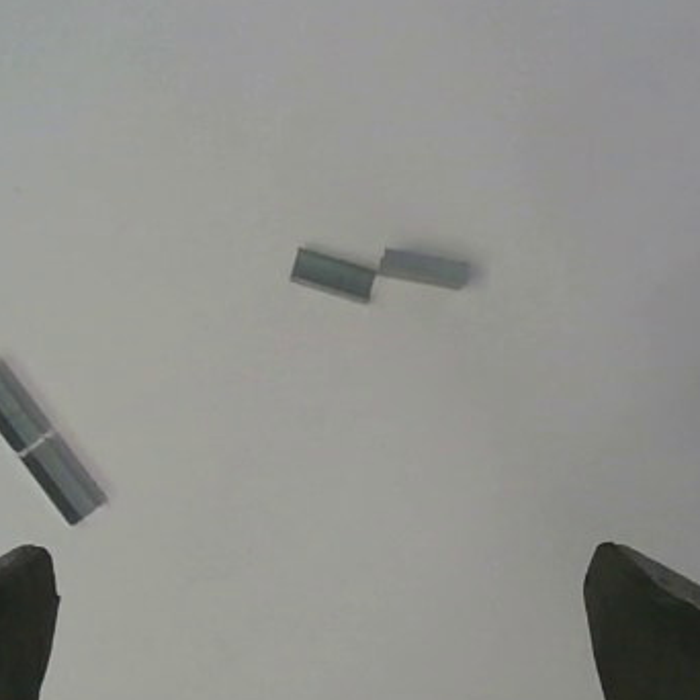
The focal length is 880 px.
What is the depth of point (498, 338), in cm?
36.4
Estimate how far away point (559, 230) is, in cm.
37.0
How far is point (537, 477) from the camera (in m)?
0.36
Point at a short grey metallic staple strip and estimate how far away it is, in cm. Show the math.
Position in the image: (332, 275)
Edge pixels: (296, 264), (372, 287)
Size in pixels = √((372 - 296)² + (287 - 264)²) = 79 px
True size ≈ 3.2 cm
Depth = focal length × true size / size in pixels = 880 × 3.2 / 79 = 35.6 cm
